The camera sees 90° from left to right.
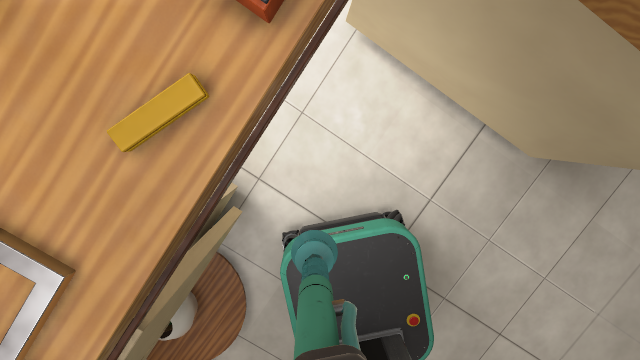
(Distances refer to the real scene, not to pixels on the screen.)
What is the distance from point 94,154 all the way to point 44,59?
110 mm

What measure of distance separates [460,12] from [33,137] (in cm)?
79.5

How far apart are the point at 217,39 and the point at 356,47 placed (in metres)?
0.997

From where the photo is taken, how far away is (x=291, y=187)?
1314 mm

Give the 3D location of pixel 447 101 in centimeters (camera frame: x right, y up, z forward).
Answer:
(51.1, 31.4, 128.1)

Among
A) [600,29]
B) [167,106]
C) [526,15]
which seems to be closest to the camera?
[167,106]

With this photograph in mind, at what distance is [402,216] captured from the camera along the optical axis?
134.8cm

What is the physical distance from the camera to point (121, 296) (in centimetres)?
38.5

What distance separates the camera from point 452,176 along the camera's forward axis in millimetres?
1329

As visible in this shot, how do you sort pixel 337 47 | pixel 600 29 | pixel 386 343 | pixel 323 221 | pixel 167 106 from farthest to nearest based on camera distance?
pixel 323 221
pixel 337 47
pixel 386 343
pixel 600 29
pixel 167 106

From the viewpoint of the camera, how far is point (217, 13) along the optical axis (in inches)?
13.43

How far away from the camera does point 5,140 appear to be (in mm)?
354

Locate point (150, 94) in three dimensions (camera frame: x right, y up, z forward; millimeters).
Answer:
(-186, 94, 351)

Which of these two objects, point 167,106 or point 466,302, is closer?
point 167,106

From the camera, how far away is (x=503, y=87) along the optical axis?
2.953 ft

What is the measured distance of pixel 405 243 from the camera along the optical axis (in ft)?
3.580

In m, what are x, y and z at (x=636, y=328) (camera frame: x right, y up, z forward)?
(1.448, -0.679, 1.464)

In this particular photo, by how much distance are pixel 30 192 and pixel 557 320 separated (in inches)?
73.84

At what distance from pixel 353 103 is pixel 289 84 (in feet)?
2.902

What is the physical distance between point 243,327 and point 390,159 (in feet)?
3.163

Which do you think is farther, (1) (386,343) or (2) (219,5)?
(1) (386,343)

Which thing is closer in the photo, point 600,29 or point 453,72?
point 600,29

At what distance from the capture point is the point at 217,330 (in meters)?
1.365
